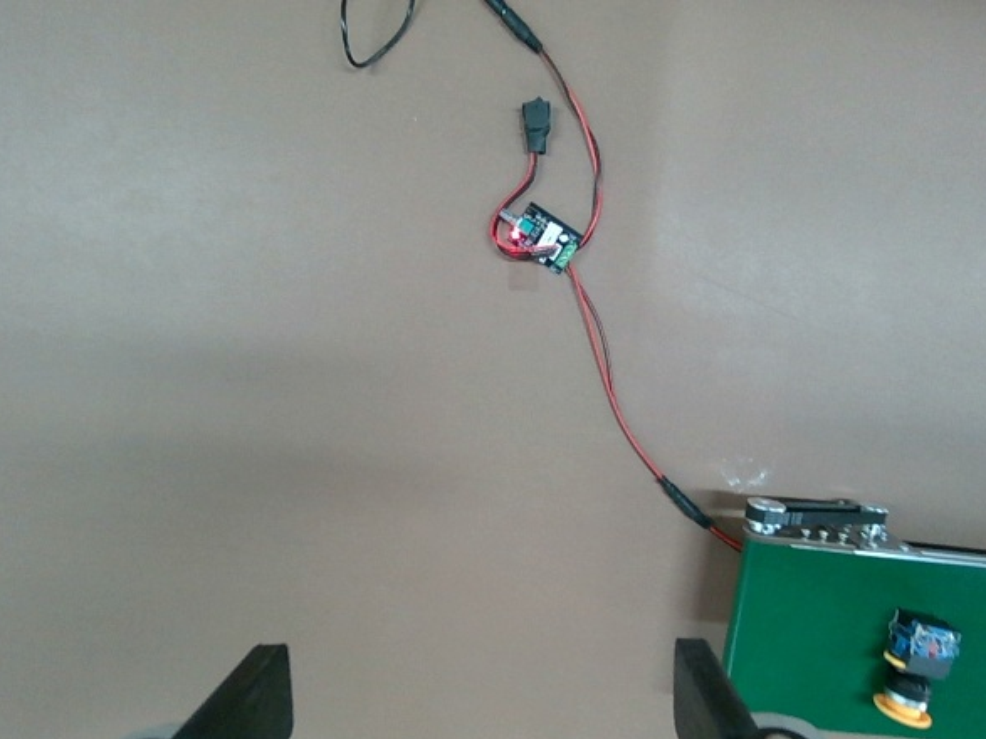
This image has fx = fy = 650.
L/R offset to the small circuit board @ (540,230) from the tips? Probably 2 cm right.
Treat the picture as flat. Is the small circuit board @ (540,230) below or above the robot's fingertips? The small circuit board @ (540,230) appears above the robot's fingertips in the picture.
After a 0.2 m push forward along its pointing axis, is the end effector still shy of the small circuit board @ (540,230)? yes
